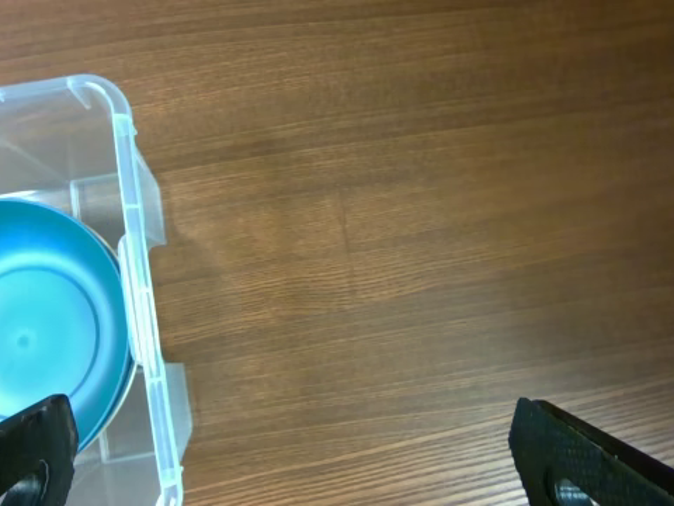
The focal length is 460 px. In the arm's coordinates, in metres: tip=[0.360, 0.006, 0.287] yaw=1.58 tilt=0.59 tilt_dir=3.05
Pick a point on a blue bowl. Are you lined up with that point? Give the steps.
Blue bowl: pixel (2, 331)
Going straight down, the gripper lands at: (283, 346)
Offset right in the image ~ -0.223 m
Offset up in the image ~ 0.012 m
Image right, in the arm's axes = (cos(yaw), sin(yaw)) = (cos(1.58), sin(1.58)) = (-0.009, 1.000)
Image up, in the arm's axes = (-sin(yaw), cos(yaw)) = (-1.000, -0.009)
Move = offset right * image right + offset up * image up = -0.223 * (-0.009, 1.000) + 0.012 * (-1.000, -0.009) = (-0.010, -0.223) m
Goal = tip + move = (0.360, 0.006) + (-0.010, -0.223) = (0.350, -0.217) m
Distance to move = sqrt((-0.010)**2 + (-0.223)**2) = 0.223 m
Lined up (within 0.02 m)? 0.223 >= 0.02, so no
